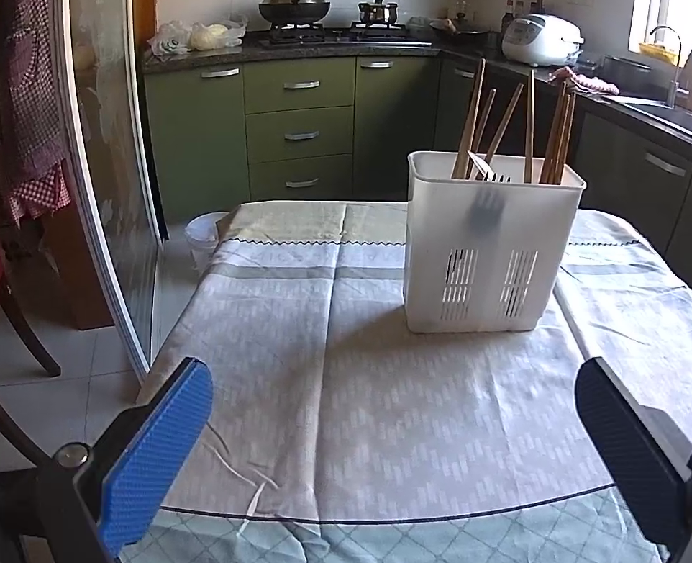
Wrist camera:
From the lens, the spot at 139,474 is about 7.8 centimeters away.
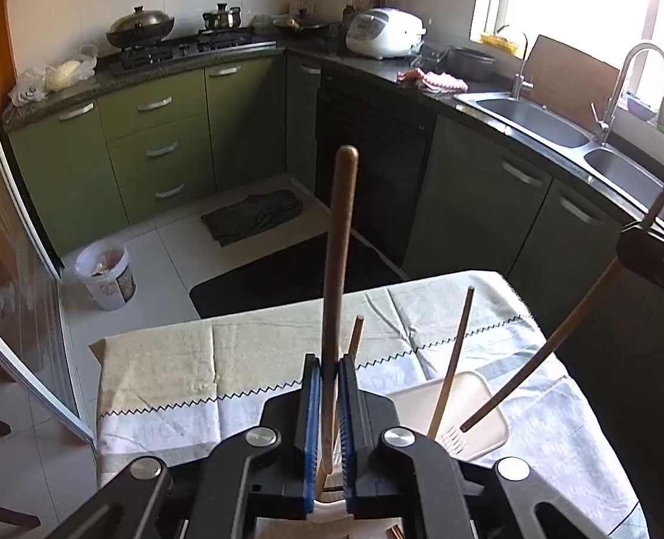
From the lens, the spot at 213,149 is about 159.5 centimeters away.
